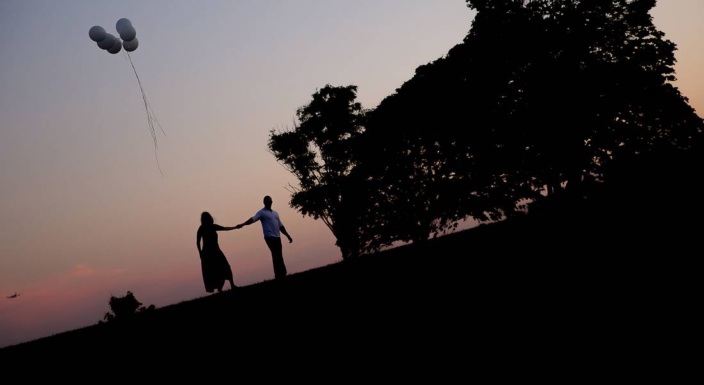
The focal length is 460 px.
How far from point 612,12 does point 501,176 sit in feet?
32.8

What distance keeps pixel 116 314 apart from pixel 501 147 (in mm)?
46802

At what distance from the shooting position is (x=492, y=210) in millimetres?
28688

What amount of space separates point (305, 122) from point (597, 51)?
67.2 feet

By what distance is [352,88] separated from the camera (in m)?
35.3

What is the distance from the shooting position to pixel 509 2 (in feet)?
80.4

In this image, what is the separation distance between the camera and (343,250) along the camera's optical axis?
35.6m

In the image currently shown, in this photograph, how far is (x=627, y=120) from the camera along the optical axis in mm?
22219

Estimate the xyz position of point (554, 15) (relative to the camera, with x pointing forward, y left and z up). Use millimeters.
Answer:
(23703, -10374, 9077)

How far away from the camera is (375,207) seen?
111ft

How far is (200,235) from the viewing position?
13.5 meters

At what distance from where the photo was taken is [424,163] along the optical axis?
101ft

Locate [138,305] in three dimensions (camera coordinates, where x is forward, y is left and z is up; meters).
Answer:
(57.16, 26.44, -13.89)

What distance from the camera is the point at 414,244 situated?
1436 centimetres

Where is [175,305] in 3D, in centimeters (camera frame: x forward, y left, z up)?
(1349, 514, -328)

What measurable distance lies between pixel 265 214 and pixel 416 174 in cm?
1940

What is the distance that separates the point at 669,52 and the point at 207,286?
907 inches
